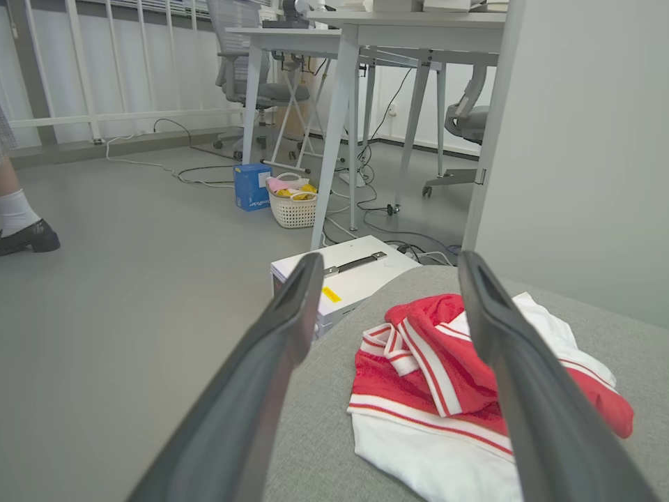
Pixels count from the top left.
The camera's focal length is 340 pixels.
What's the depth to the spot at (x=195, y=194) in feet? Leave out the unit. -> 6.3
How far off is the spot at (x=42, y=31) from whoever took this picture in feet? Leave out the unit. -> 6.3
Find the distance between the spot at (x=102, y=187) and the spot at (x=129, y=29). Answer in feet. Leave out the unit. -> 3.5
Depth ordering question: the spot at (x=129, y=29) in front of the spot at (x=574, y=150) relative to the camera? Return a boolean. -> false
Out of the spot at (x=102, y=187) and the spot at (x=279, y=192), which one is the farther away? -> spot at (x=102, y=187)
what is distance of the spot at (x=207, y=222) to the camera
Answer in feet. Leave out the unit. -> 5.2
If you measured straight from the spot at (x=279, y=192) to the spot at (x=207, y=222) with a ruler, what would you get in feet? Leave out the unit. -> 1.2
